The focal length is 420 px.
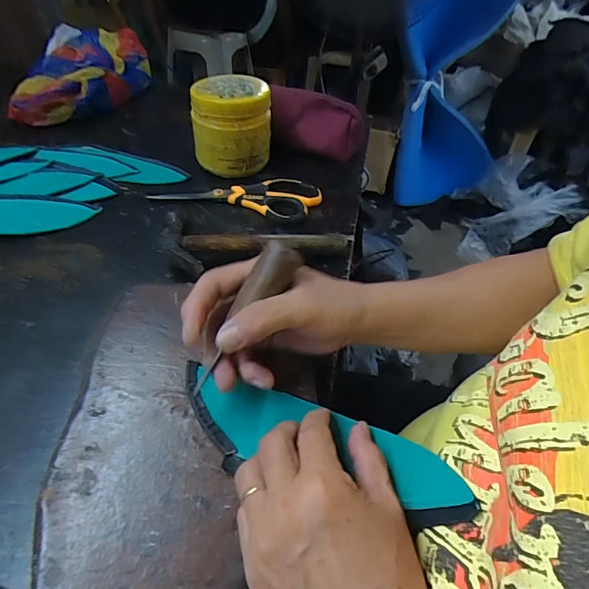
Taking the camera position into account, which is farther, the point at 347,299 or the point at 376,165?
the point at 376,165

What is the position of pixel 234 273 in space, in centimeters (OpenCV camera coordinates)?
(-4.0, -1.4, 28.5)

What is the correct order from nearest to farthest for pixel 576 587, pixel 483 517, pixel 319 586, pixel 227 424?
pixel 576 587 < pixel 319 586 < pixel 483 517 < pixel 227 424

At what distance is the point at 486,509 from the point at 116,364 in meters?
0.268

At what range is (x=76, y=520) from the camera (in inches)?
9.94

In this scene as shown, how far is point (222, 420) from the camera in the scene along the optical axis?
11.56 inches

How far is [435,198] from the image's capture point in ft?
5.708

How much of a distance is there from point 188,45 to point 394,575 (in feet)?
6.395

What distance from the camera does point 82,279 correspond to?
1.369 feet

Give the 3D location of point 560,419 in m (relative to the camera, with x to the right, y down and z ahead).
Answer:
(0.114, 0.053, 0.182)

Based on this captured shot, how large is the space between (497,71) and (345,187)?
1428 millimetres

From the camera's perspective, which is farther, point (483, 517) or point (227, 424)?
point (227, 424)

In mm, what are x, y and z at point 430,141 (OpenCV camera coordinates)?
(532, -597, 1658)

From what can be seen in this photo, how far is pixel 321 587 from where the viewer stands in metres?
0.194

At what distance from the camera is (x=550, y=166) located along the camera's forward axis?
160.5 centimetres

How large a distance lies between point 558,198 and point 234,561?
1.638m

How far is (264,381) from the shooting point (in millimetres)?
288

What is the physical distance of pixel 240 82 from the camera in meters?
0.522

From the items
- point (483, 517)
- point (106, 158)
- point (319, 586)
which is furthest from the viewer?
point (106, 158)

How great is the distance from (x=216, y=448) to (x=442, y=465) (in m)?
0.145

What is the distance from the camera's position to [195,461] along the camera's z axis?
0.281 meters

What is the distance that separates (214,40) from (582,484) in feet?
6.218

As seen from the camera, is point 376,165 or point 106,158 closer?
point 106,158
